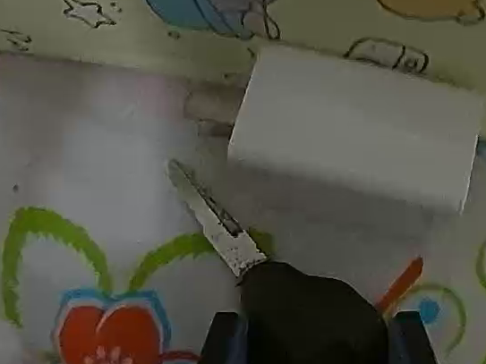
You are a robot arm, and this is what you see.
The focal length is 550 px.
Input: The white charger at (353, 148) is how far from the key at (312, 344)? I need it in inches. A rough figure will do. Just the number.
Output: 2
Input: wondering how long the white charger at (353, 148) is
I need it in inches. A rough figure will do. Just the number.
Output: 2
